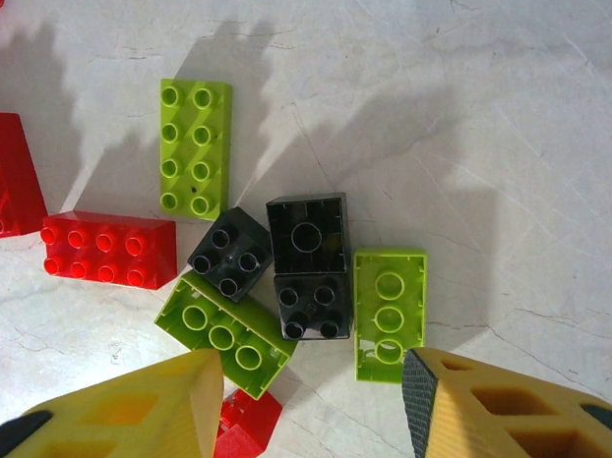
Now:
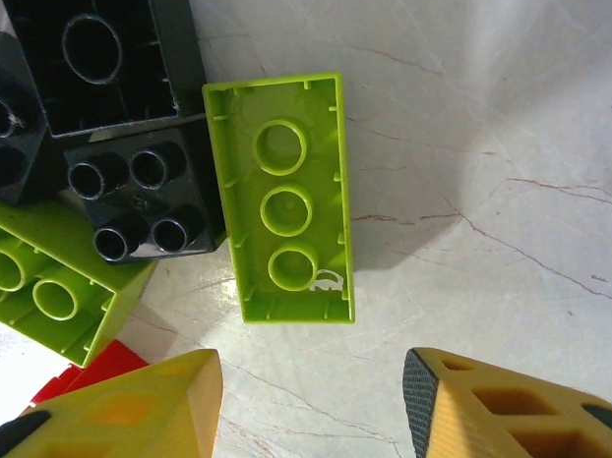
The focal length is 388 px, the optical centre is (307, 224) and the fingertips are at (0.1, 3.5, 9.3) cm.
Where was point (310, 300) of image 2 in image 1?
[396, 370]
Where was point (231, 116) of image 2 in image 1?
[365, 268]
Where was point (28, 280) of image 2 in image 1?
[234, 344]
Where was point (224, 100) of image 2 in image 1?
[363, 260]
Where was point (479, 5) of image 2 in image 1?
[500, 220]
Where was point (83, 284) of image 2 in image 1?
[266, 350]
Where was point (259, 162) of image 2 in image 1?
[377, 292]
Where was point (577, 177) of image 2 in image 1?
[556, 311]
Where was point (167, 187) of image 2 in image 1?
[332, 304]
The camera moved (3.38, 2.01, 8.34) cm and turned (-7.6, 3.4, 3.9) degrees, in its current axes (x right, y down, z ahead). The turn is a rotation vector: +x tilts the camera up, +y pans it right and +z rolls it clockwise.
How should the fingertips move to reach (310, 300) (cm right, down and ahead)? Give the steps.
Match in image 1: (396, 370)
Lens distortion: small
Corrected for the turn = (396, 370) rotated by (7.6, -3.4, -3.9) degrees = (377, 307)
Disparity in x = 377 - 310 = 67 px
Pixels from centre = 377 - 307 = 70 px
Depth = (focal length × move right - pixels from centre × move ahead) / disparity = (388 × 3.38 - 70 × 8.34) / 67 = (1311.44 - 583.8) / 67 = 727.64 / 67 = 10.9 cm
Right of the camera = (x - centre x) × depth / focal length = (310 - 307) × 10.9 / 388 = 0.1 cm
Down from the camera = (y - centre y) × depth / focal length = (300 - 224) × 10.9 / 388 = 2.1 cm
From the fingertips = (right, down, depth) - fingertips = (0.1, 2.1, 10.9) - (0.1, 3.5, 9.3) = (0.0, -1.4, 1.6) cm
Between the fingers? no
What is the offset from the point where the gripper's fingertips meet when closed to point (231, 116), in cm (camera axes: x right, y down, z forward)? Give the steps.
Match in image 1: (365, 268)
Lens distortion: small
Corrected for the turn = (365, 268) rotated by (7.6, -3.4, -3.9) degrees = (342, 213)
Disparity in x = 342 - 231 = 111 px
Pixels from centre = 342 - 307 = 35 px
Depth = (focal length × move right - pixels from centre × move ahead) / disparity = (388 × 3.38 - 35 × 8.34) / 111 = (1311.44 - 291.9) / 111 = 1019.54 / 111 = 9.2 cm
Right of the camera = (x - centre x) × depth / focal length = (231 - 307) × 9.2 / 388 = -1.8 cm
Down from the camera = (y - centre y) × depth / focal length = (116 - 224) × 9.2 / 388 = -2.6 cm
From the fingertips = (right, down, depth) - fingertips = (-1.8, -2.6, 9.2) - (0.1, 3.5, 9.3) = (-1.9, -6.1, -0.1) cm
Between the fingers? no
